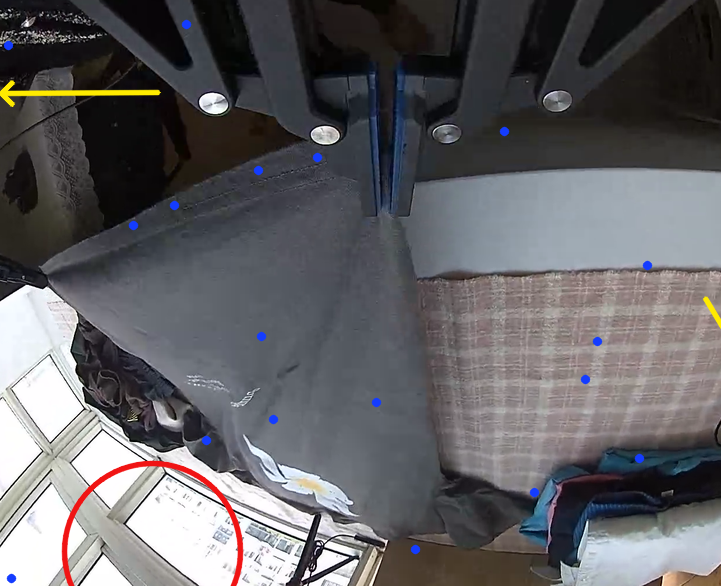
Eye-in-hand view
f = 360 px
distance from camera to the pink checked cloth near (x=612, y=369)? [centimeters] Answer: 27.2
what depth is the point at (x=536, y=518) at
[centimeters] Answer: 39.5
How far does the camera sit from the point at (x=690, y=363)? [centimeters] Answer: 23.1
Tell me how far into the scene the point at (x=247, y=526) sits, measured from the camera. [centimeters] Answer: 85.9
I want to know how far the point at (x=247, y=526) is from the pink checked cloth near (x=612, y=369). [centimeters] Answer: 103.4
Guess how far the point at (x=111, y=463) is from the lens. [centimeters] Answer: 112.4
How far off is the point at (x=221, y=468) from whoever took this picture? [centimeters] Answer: 64.7
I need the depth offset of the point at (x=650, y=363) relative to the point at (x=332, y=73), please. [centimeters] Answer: 18.5
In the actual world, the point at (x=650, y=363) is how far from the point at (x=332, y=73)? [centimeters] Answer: 35.3
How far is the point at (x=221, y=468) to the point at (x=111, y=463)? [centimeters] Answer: 97.9
